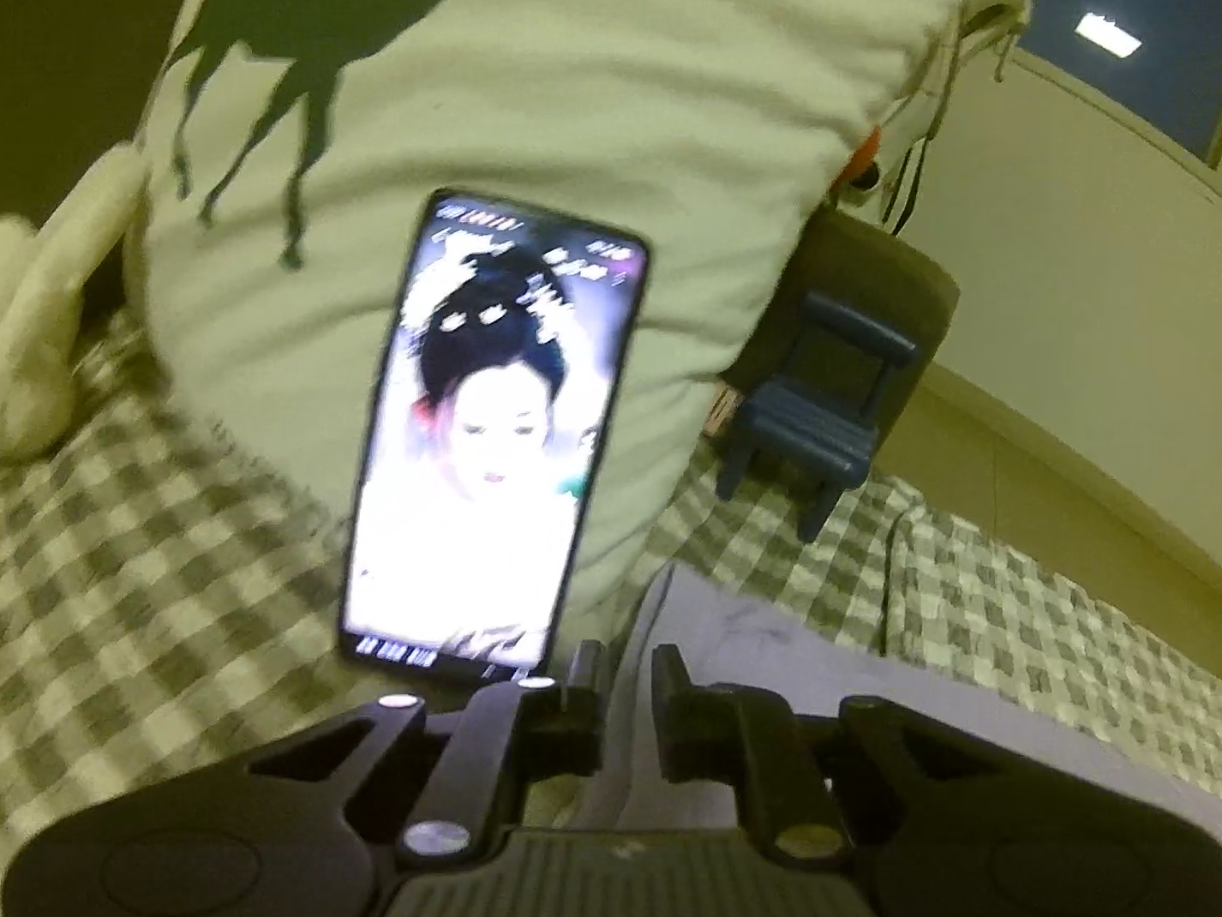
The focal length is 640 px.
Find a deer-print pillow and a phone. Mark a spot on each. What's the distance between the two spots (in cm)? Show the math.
Deer-print pillow: at (685, 89), depth ≈ 16.9 cm
Phone: at (518, 302), depth ≈ 17.5 cm
Offset across the image ≈ 8.7 cm
Depth offset = 17.5 - 16.9 = 0.6 cm
Total distance = sqrt(offset across the image^2 + depth offset^2) = sqrt(8.7^2 + 0.6^2) = 8.7 cm
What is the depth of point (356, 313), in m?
0.179
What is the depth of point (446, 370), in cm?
17.6
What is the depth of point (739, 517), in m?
0.312
